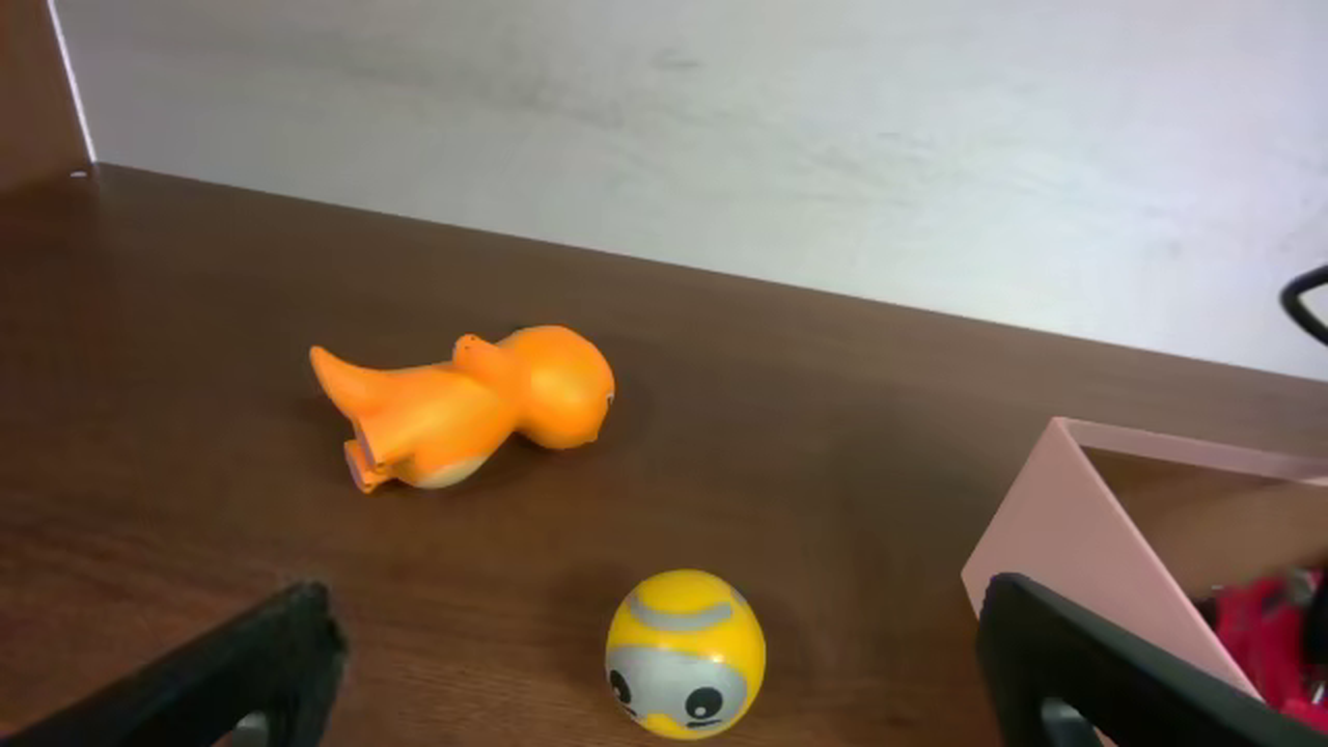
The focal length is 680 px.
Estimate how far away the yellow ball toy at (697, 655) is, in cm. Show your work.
Actual size ≈ 5.6 cm
Edge pixels: (606, 655), (764, 655)
Size in the image = 764 - 606 = 158 px
Distance from the camera = focal length · actual size / size in the image = 680 · 5.6 / 158 = 24.1 cm
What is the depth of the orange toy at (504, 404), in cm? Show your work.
Actual size ≈ 13.0 cm
Edge pixels: (348, 419), (613, 395)
Size in the image = √((613 - 348)² + (419 - 395)²) = 266 px
Distance from the camera = focal length · actual size / size in the image = 680 · 13.0 / 266 = 33.2 cm
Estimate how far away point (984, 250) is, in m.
0.60
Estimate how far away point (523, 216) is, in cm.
62.0
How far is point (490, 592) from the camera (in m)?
0.29
